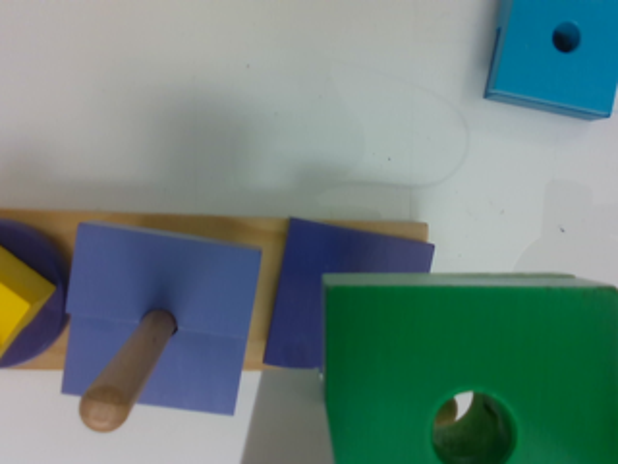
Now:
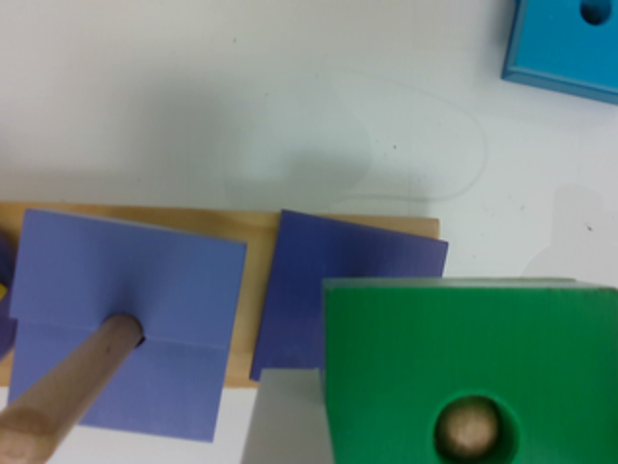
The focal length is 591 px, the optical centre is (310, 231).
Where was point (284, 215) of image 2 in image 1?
[292, 222]
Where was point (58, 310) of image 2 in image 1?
[107, 306]
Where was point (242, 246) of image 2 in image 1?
[257, 252]
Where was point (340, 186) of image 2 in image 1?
[341, 194]
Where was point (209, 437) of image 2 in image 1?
[231, 411]
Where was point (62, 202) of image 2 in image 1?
[98, 209]
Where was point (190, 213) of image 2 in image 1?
[210, 220]
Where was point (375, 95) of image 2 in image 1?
[372, 114]
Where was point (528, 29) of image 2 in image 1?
[506, 57]
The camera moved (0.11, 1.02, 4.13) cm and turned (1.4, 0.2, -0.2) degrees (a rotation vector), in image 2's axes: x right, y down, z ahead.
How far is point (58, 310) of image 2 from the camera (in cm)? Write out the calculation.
Same point in image 1: (107, 306)
Lens distortion: small
Corrected for the turn = (107, 306) rotated by (-1.4, -0.2, 0.2) degrees = (104, 320)
Disparity in x = 104 - 58 = 46 px
Pixels from centre = 104 - 310 = -206 px
Depth = (focal length * move right - pixels from centre * move ahead) / disparity = (591 * 0.11 - (-206) * 4.13) / 46 = (65.01 - (-850.78)) / 46 = 915.79 / 46 = 19.9 cm
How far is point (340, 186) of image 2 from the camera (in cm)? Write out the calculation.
Same point in image 1: (341, 194)
Lens distortion: small
Corrected for the turn = (341, 194) rotated by (-1.4, -0.2, 0.2) degrees = (339, 209)
Disparity in y = 209 - 186 = 23 px
Pixels from centre = 209 - 231 = -22 px
Depth = (focal length * move down - pixels from centre * move ahead) / disparity = (591 * 1.02 - (-22) * 4.13) / 23 = (602.82 - (-90.86)) / 23 = 693.68 / 23 = 30.2 cm
